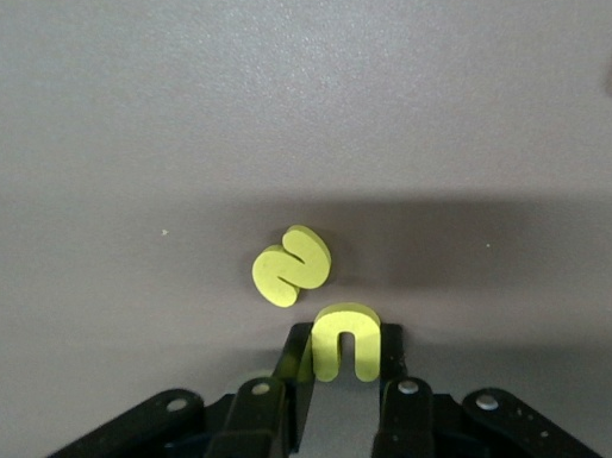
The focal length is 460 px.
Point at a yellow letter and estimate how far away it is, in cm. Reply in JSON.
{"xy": [358, 320], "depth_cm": 14.9}
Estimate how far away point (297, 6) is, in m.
0.145
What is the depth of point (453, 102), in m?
0.148
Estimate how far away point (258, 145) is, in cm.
14.9
